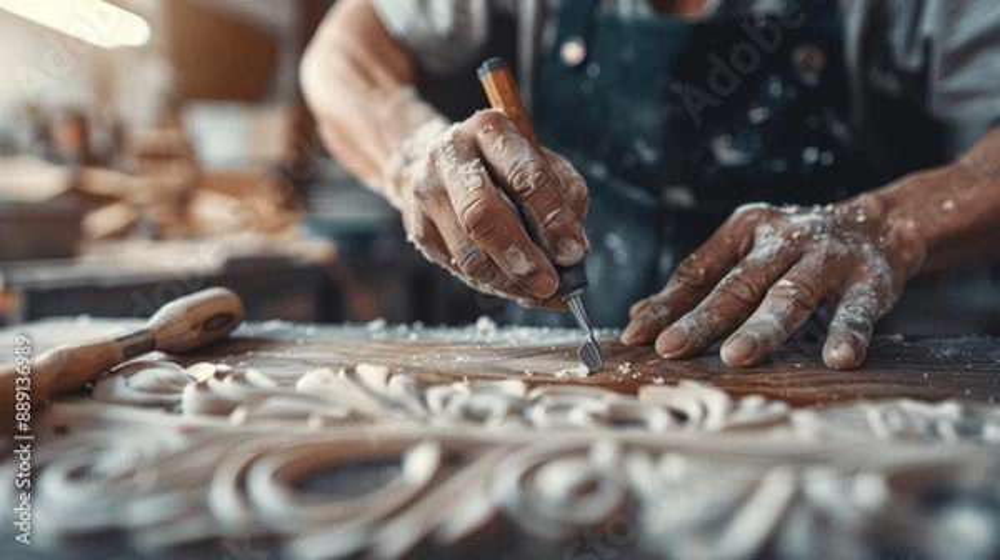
Input: What's the real length of the metal chisel blade, longest dimension? Tell me briefly.
Output: Maybe 45 mm.
Input: Please tell me the depth of the metal chisel blade as seen from the camera. Tell me briefly.
Output: It's roughly 664 mm from the lens.
